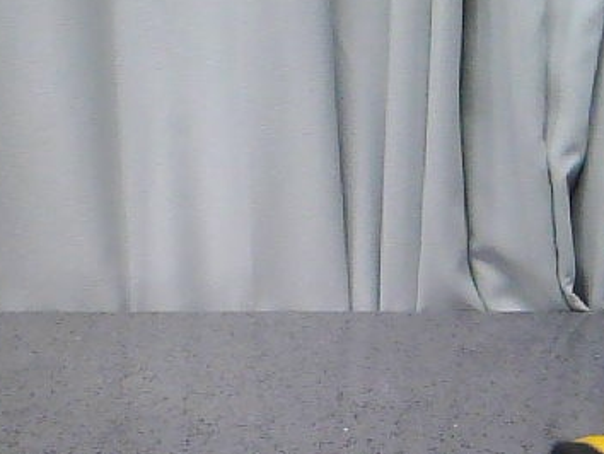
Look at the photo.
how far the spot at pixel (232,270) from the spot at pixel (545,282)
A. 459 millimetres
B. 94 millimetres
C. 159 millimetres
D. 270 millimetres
D. 270 millimetres
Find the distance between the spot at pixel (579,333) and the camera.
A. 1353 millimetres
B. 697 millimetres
B. 697 millimetres
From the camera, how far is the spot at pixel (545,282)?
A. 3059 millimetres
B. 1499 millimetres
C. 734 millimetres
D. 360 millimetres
C. 734 millimetres
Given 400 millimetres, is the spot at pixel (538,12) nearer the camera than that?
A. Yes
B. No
B. No
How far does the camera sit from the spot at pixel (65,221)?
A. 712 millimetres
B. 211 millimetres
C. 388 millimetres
A. 712 millimetres
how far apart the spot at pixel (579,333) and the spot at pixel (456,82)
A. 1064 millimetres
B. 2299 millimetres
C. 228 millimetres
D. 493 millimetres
C. 228 millimetres
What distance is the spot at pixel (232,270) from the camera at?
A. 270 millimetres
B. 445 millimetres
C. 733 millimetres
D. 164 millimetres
C. 733 millimetres
